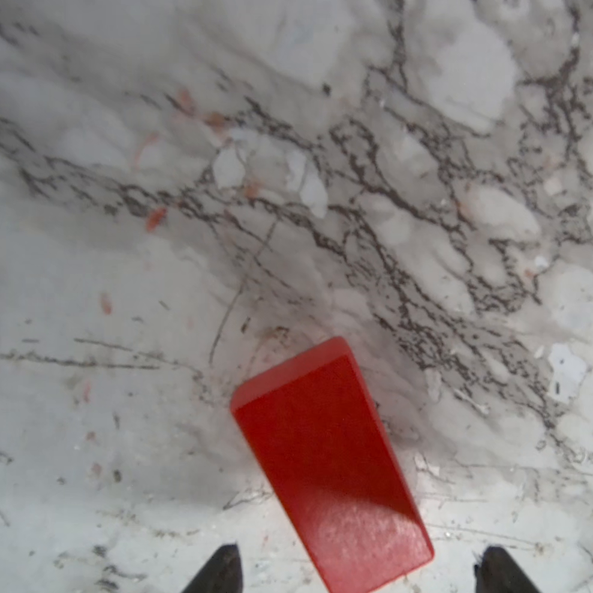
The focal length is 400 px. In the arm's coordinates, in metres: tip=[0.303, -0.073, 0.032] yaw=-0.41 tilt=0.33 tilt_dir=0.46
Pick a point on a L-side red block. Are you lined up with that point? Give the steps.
L-side red block: pixel (327, 465)
Where the gripper would land: (351, 541)
Offset right in the image ≈ -0.006 m
Offset up in the image ≈ 0.020 m
Image right, in the arm's axes = (cos(yaw), sin(yaw)) = (cos(-0.41), sin(-0.41)) = (0.917, -0.399)
Image up, in the arm's axes = (-sin(yaw), cos(yaw)) = (0.399, 0.917)
Move = offset right · image right + offset up · image up = -0.006 · (0.917, -0.399) + 0.020 · (0.399, 0.917) = (0.002, 0.021) m
Goal = tip + move = (0.303, -0.073) + (0.002, 0.021) = (0.305, -0.052) m
Length of the move = √(0.002² + 0.021²) = 0.021 m
Lined up (within 0.02 m)? 0.021 ≥ 0.02, so no
